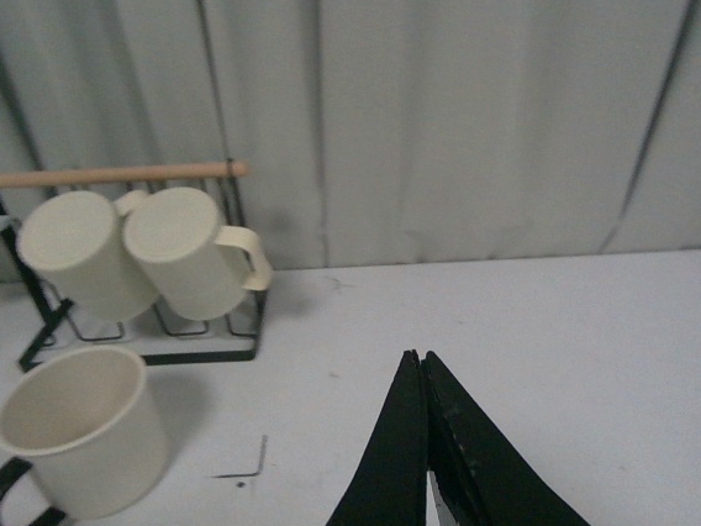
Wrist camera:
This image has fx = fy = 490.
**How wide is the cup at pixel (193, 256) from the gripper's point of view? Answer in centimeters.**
7.7 centimeters

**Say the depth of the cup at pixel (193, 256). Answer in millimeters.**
377 millimeters

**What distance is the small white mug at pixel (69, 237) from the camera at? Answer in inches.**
14.8 inches

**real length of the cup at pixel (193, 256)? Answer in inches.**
4.7 inches

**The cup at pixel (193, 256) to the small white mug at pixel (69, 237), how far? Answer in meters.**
0.097 meters

